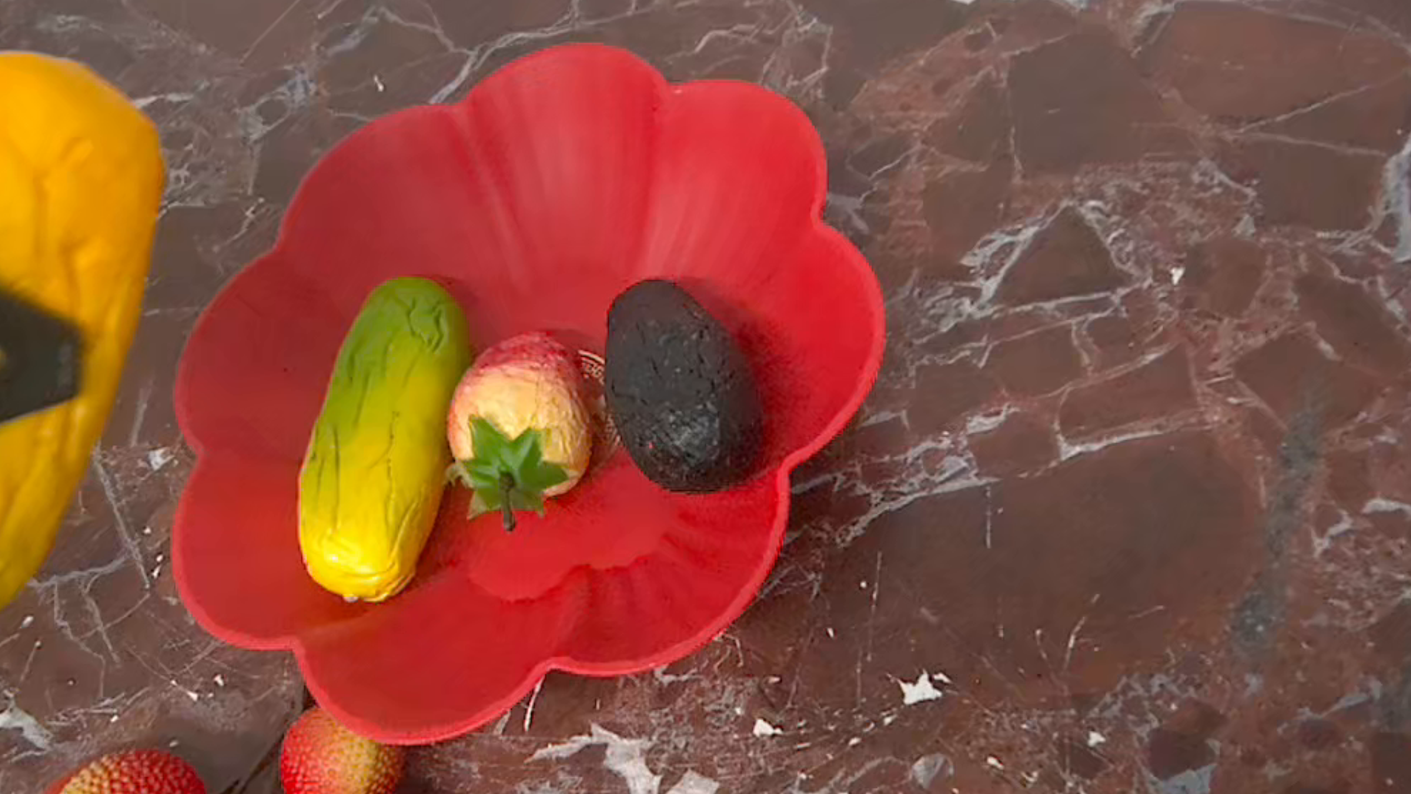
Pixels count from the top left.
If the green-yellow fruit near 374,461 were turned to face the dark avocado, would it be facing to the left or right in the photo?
Right.
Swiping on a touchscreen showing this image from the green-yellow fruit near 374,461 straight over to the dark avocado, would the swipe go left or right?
Right.
